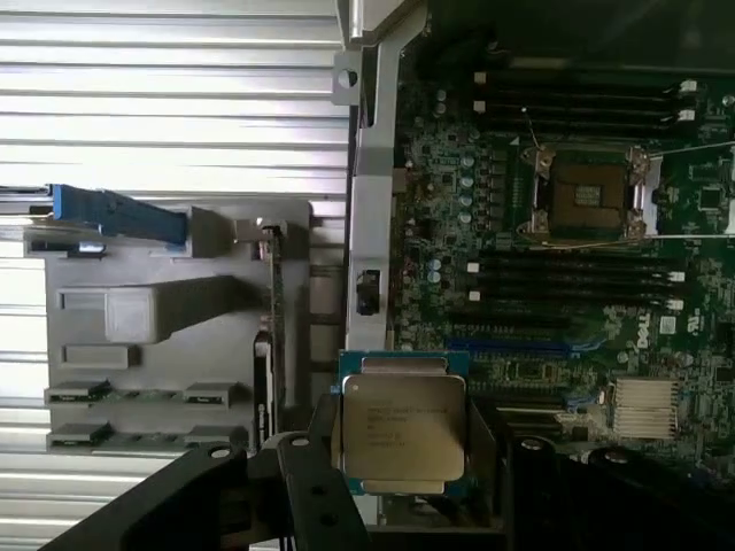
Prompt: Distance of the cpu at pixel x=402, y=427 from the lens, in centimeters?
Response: ~13.5cm

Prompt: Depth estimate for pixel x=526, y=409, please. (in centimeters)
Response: ~35.0cm

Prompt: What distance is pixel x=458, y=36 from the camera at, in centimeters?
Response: ~29.7cm

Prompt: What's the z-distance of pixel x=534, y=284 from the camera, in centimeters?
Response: ~34.3cm

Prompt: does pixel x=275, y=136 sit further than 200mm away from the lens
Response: Yes

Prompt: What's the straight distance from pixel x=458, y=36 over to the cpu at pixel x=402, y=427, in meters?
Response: ~0.266m

